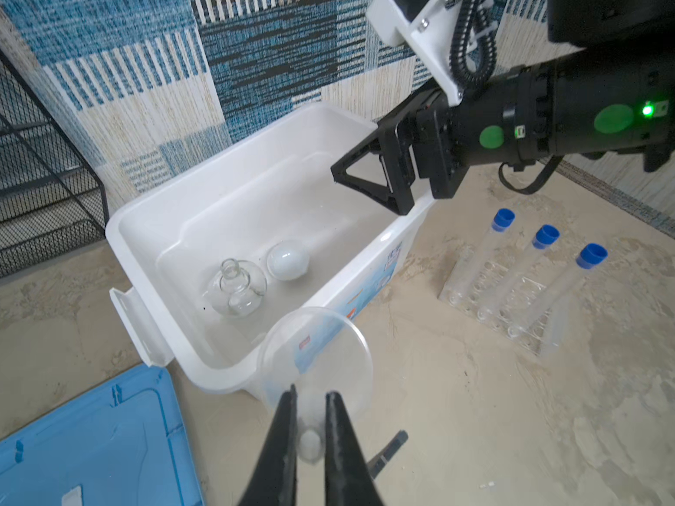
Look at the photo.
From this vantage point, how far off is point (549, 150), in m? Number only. 0.197
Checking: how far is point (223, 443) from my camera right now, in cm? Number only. 32.4
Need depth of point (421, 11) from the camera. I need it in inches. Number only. 7.4
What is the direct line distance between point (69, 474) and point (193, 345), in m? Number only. 0.250
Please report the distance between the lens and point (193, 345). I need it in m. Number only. 0.220
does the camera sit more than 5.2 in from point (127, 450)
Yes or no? yes
